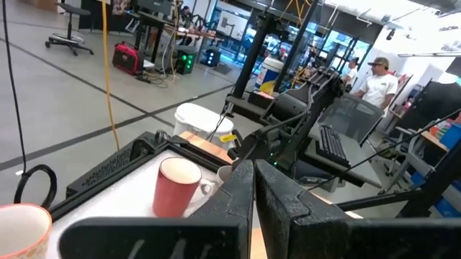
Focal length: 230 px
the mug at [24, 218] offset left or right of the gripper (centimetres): left: 30.8
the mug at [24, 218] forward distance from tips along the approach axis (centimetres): 17.0
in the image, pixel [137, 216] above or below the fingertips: below
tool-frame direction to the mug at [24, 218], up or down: down
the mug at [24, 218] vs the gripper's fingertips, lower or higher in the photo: lower
